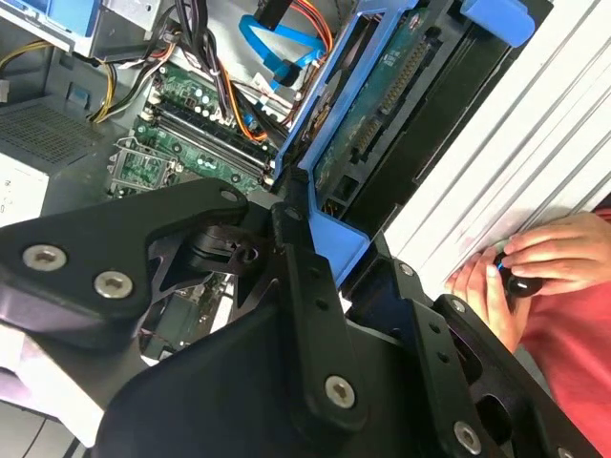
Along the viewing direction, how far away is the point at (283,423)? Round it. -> 6 centimetres
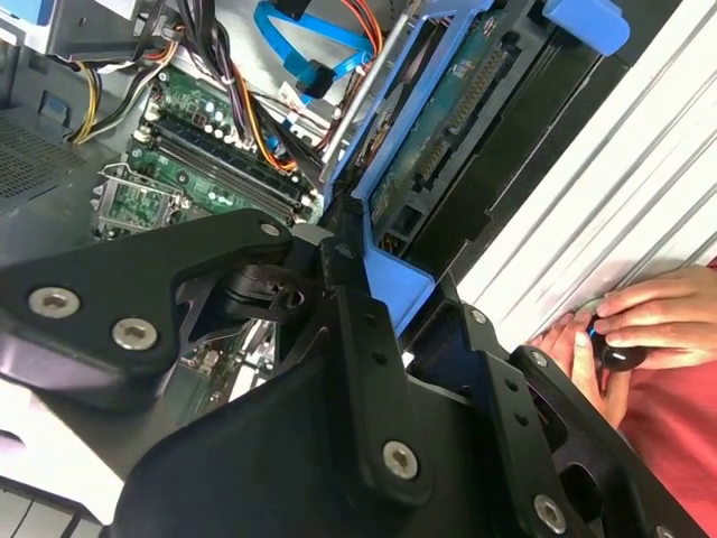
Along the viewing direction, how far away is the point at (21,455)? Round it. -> 7 centimetres
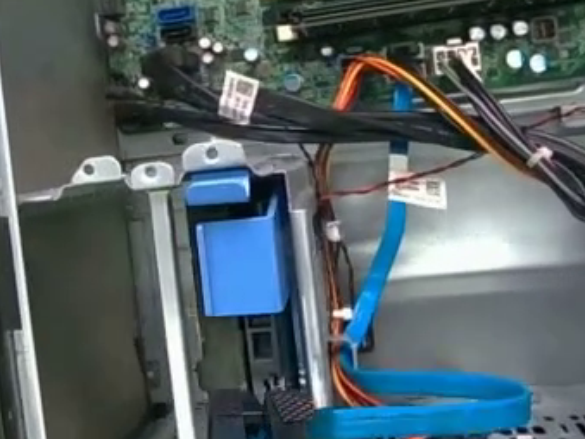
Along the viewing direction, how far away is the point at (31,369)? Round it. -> 19 centimetres
